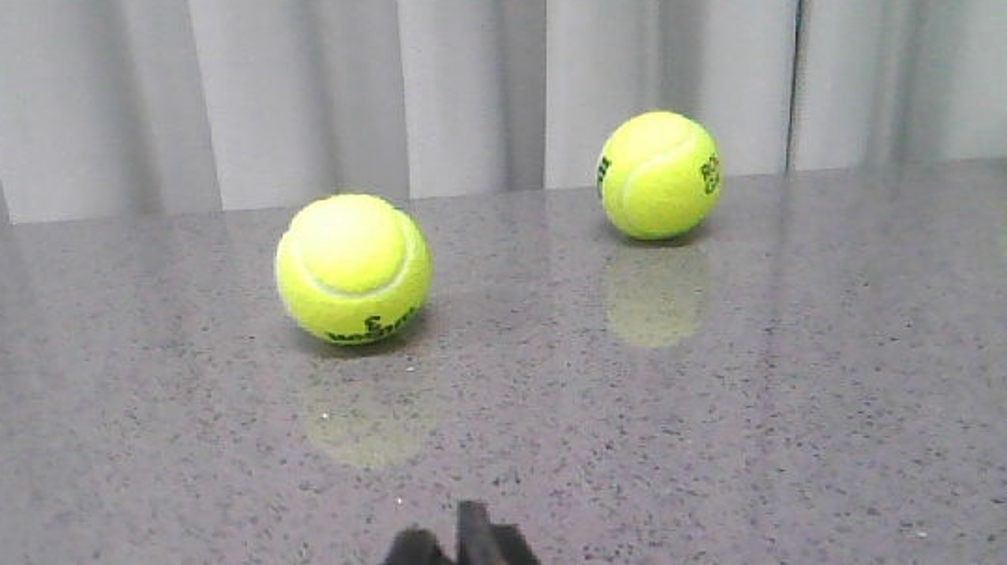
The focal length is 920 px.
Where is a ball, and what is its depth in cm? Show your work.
Location: (352, 257)
Edge pixels: (276, 269), (429, 269)
Apparent span = 429 − 276 = 153 px
Actual span ≈ 6.6 cm
Distance = focal length × actual span ÷ apparent span = 920 × 6.6 ÷ 153 = 39.7 cm
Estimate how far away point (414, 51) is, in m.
0.594
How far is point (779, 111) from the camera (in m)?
0.603
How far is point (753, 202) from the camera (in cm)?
56.1
